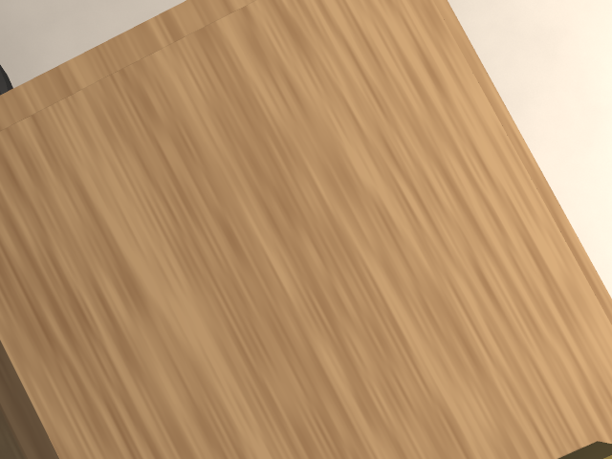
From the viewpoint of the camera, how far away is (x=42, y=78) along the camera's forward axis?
0.426 m

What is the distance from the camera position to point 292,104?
0.425m

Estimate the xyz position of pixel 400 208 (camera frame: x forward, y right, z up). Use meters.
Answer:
(0.422, 0.029, 0.006)

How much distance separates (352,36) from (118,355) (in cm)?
12.4

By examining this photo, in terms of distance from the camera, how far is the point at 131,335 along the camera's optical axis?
0.417 m

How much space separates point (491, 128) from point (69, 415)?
0.519 ft

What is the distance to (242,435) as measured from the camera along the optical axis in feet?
1.358

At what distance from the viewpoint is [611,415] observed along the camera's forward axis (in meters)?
0.415

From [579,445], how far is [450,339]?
0.050 meters

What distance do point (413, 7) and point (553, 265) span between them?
9.2 centimetres

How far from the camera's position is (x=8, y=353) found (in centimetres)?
41.7

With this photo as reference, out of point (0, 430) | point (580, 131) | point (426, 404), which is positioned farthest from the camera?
point (580, 131)

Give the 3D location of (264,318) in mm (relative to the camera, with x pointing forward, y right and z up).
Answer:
(418, -13, -28)

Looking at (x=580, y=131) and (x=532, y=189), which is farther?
(x=580, y=131)

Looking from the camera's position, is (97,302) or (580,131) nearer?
(97,302)

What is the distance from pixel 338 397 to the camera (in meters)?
0.415

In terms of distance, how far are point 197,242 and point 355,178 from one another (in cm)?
5.3

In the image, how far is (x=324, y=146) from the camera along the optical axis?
0.424 metres

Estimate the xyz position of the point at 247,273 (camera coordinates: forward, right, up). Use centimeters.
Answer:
(41.9, -1.8, -1.3)

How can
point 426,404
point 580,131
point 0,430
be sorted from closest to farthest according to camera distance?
point 426,404
point 0,430
point 580,131

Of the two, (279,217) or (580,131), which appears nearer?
(279,217)

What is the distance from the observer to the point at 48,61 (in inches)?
35.10

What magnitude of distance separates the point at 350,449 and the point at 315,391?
2.1 cm
